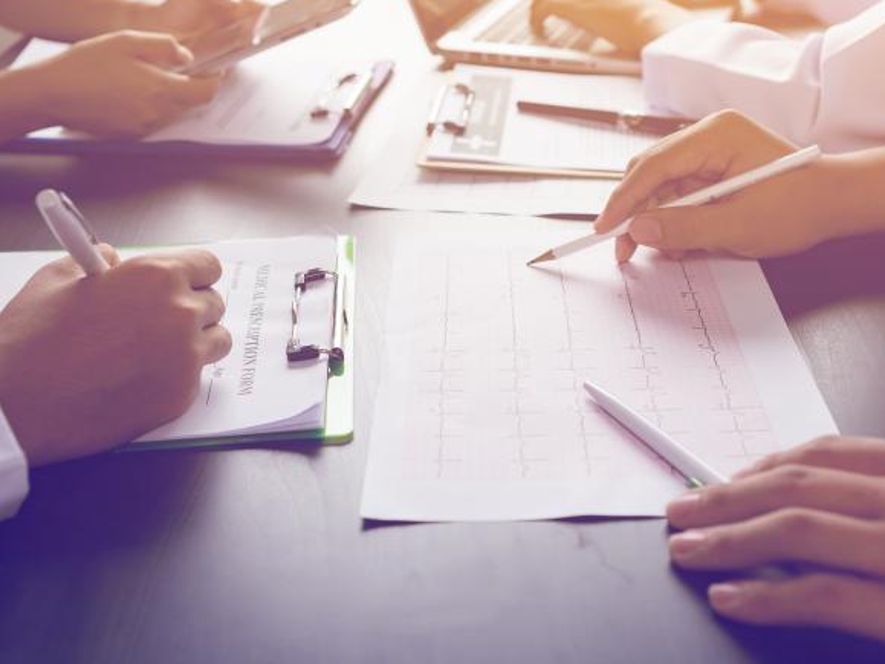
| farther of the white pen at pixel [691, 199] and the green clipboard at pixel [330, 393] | the white pen |
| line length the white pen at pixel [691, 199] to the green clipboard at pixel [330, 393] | 8.7 inches |
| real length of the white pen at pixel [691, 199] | 6.4 inches |
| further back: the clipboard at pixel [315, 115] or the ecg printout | the clipboard |
